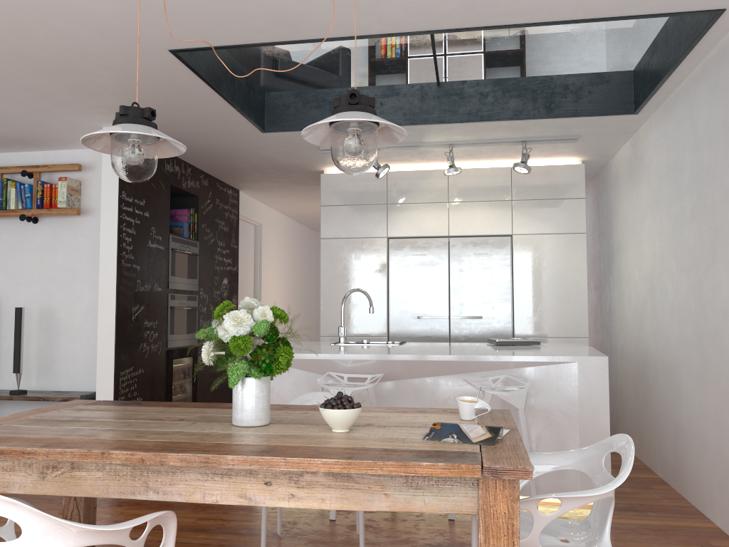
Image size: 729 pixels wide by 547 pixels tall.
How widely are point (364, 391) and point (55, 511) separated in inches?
74.6

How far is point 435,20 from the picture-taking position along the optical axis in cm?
299

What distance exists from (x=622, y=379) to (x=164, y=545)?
4.49 metres

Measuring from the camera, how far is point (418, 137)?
4969mm

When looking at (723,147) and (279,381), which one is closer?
(723,147)

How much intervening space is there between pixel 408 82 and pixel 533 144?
1.27 meters

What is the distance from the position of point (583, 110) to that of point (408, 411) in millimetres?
2902

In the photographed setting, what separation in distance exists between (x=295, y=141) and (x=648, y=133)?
2654 mm

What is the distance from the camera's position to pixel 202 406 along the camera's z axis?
2.64 meters

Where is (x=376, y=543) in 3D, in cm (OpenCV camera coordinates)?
(6, 132, 308)

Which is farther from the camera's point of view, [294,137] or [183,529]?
[294,137]

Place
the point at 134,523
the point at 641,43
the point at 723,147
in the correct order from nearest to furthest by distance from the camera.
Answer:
1. the point at 134,523
2. the point at 723,147
3. the point at 641,43

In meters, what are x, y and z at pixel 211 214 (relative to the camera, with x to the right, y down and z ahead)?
(-1.53, -0.59, 6.31)

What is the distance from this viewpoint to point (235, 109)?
4.29m

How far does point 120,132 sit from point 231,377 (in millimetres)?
974

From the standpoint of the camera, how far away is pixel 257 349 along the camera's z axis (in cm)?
214

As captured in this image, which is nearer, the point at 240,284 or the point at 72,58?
the point at 72,58

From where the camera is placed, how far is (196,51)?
11.8 ft

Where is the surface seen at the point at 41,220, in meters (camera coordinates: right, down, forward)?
(-2.73, -0.45, 5.34)

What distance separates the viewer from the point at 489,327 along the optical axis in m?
5.64

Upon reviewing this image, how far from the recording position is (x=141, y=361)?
493cm

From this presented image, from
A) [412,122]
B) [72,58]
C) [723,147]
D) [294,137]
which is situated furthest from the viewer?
[294,137]

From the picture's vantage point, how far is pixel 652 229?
444 centimetres
